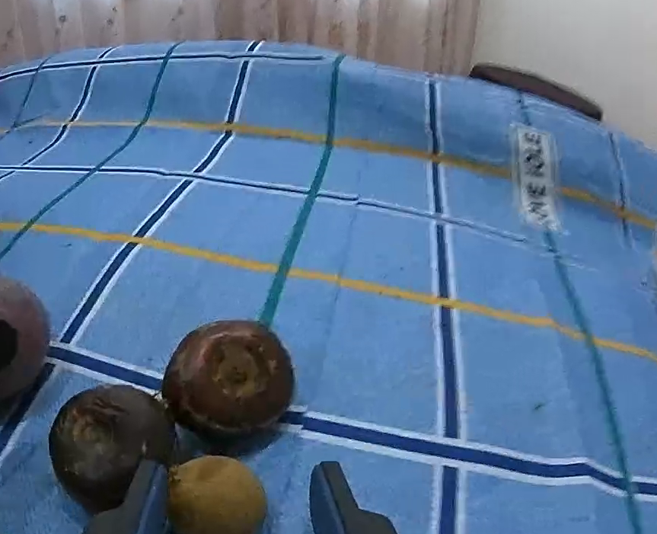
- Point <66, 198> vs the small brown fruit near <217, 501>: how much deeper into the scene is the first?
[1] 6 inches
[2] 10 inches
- 1
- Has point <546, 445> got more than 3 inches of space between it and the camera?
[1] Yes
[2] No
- 1
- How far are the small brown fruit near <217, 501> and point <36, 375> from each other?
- 3 inches
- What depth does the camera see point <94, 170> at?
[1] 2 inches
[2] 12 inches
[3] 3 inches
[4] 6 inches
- 2
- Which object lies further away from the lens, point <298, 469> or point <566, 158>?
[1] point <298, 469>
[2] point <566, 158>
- 2
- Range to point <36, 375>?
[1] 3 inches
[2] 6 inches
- 2
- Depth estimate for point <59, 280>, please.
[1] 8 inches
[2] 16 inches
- 1
